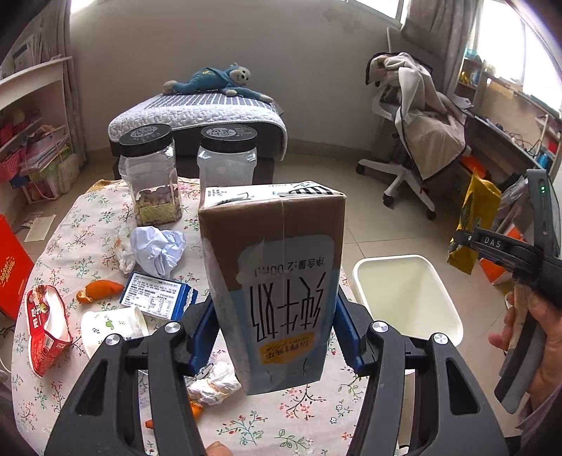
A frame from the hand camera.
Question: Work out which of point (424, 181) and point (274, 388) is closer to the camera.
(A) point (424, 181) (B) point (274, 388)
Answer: (B)

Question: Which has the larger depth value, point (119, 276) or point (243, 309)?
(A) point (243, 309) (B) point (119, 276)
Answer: (B)

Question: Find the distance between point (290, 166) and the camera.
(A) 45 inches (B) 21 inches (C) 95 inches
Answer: (A)

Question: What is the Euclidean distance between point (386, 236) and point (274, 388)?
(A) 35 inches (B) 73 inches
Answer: (A)

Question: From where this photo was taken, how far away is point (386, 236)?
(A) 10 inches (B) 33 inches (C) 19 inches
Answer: (B)

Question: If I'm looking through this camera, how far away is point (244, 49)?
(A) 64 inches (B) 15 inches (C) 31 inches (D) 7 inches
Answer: (C)

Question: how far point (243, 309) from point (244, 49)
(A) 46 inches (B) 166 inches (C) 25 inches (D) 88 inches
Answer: (A)

